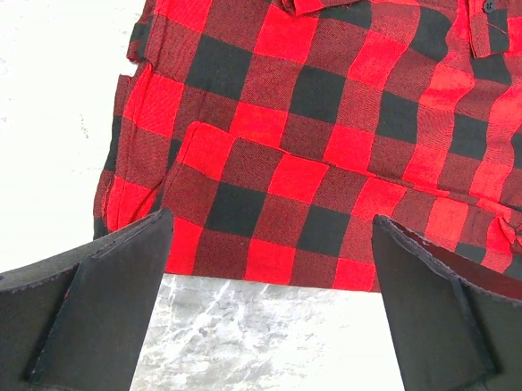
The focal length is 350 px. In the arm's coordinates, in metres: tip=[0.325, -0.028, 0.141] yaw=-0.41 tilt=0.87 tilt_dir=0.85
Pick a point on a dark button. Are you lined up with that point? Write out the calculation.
Dark button: pixel (489, 4)
Where the gripper would land if it went straight down: (223, 191)
Gap right in the image: about 0.244 m
Gap up in the image: about 0.169 m
Image right, in the arm's axes = (cos(yaw), sin(yaw)) = (cos(-0.41), sin(-0.41)) = (0.917, -0.399)
Image up, in the arm's axes = (-sin(yaw), cos(yaw)) = (0.399, 0.917)
Move = gap right * image right + gap up * image up = 0.244 * (0.917, -0.399) + 0.169 * (0.399, 0.917) = (0.291, 0.058) m
New position = tip + move = (0.325, -0.028) + (0.291, 0.058) = (0.616, 0.030) m
Length of the move = sqrt(0.291^2 + 0.058^2) = 0.297 m
Lined up (within 0.02 m)? 0.297 >= 0.02, so no
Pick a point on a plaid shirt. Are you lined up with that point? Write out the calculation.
Plaid shirt: pixel (305, 100)
Where the gripper would land if it went straight down: (223, 191)
Gap right in the image: about 0.063 m
Gap up in the image: about 0.071 m
Image right, in the arm's axes = (cos(yaw), sin(yaw)) = (cos(-0.41), sin(-0.41)) = (0.917, -0.399)
Image up, in the arm's axes = (-sin(yaw), cos(yaw)) = (0.399, 0.917)
Move = gap right * image right + gap up * image up = 0.063 * (0.917, -0.399) + 0.071 * (0.399, 0.917) = (0.086, 0.040) m
New position = tip + move = (0.325, -0.028) + (0.086, 0.040) = (0.411, 0.012) m
Length of the move = sqrt(0.086^2 + 0.040^2) = 0.095 m
Lined up (within 0.02 m)? 0.095 >= 0.02, so no
